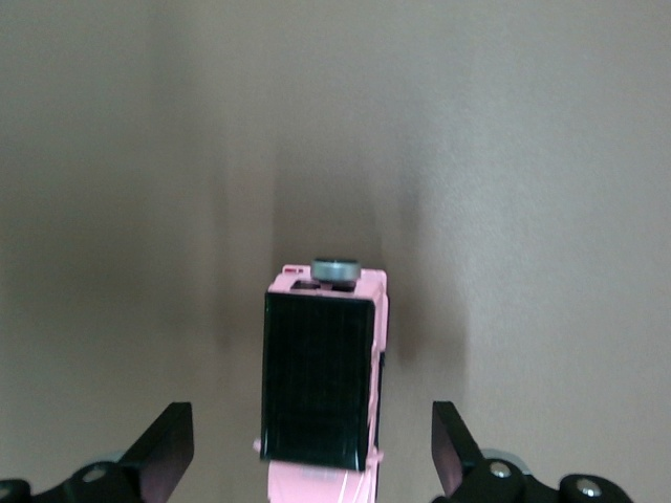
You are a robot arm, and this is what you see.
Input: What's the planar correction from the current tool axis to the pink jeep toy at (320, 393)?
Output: 4 millimeters to the right and 16 millimeters up
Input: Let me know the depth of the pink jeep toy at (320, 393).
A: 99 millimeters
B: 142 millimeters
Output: B
